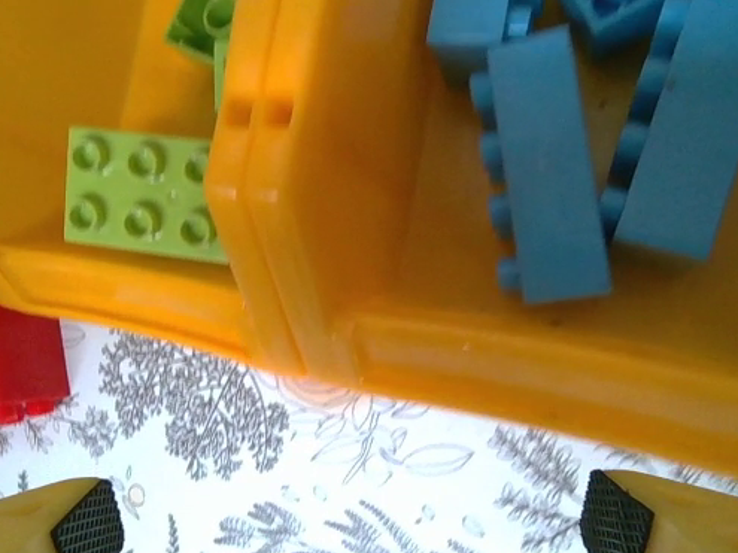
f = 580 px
Suppose a fan blew on the longer blue lego at [719, 35] from the side that faces the centre of the picture. Which way would it get pushed, right or left?
right

Which way would you flick the longer blue lego at [719, 35], right or left from the camera's view, to shrink its gap to the studded lime brick at [136, 184]?
left

If this image were spun half a turn, would the gripper appear right of the studded lime brick at [136, 184]?
no

